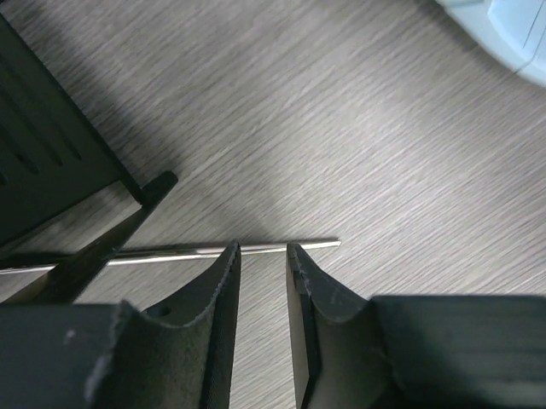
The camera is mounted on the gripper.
What's the depth to the spot at pixel (343, 190)? Round it. -> About 0.17 meters from the camera.
the spot at pixel (93, 204) vs the spot at pixel (426, 272), which is further away -> I'd go with the spot at pixel (426, 272).
whats closer to the camera the spot at pixel (123, 357) or the spot at pixel (262, 221) -> Closer: the spot at pixel (123, 357)
How far apart are the spot at pixel (343, 190) and the spot at pixel (123, 357) in real space, point to point? Round it. -> Roughly 0.15 meters.
What's the distance from my viewpoint to the spot at pixel (128, 84)? Round it. -> Roughly 0.15 meters.
What's the depth to the spot at pixel (378, 129)? Round it. -> Depth: 0.17 meters.
